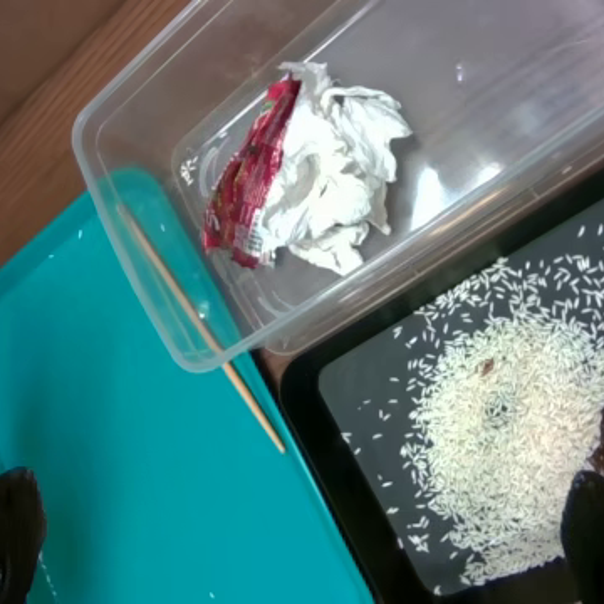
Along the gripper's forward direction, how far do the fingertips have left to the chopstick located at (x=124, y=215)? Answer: 25.1 cm
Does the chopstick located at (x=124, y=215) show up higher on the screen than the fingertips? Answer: yes
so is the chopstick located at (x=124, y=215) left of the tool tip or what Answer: yes
